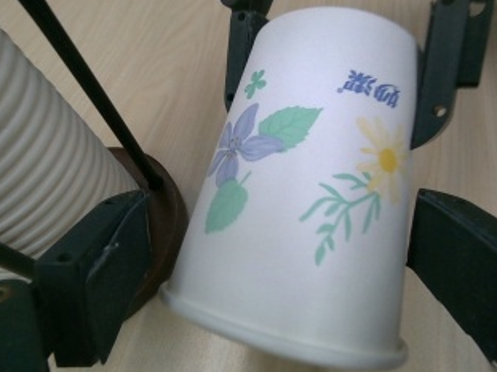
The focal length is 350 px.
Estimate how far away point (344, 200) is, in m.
0.076
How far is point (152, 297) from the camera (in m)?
0.165
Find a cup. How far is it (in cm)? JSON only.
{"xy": [288, 278], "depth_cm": 7.2}
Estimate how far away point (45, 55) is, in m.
0.303
